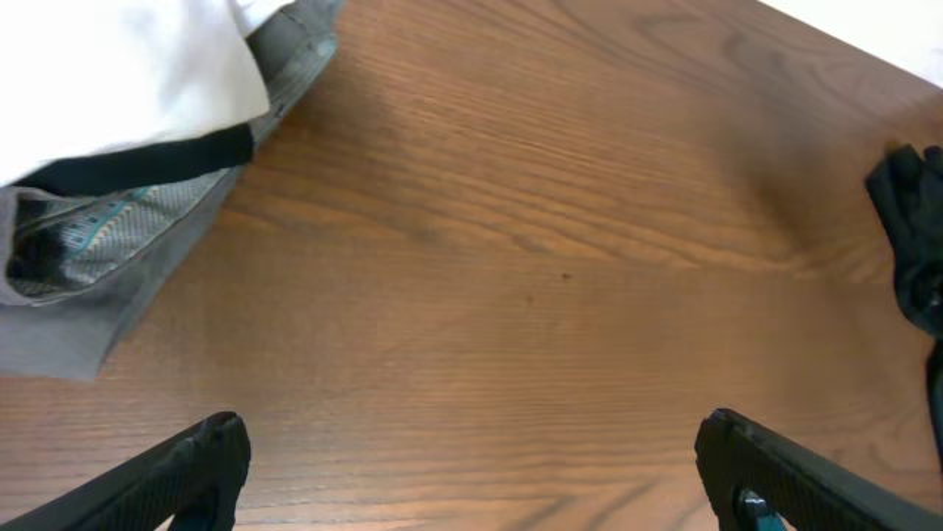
> If the gripper moves to the left, does it get farther from the black cloth seen at (162, 162)?
Options: Yes | No
No
> Would moving the gripper left take it toward the white garment seen at (133, 71)?
Options: Yes | No
Yes
> As the frame is displayed, does the white garment seen at (133, 71) sit down or up from the black cloth seen at (162, 162)?
Options: down | up
up
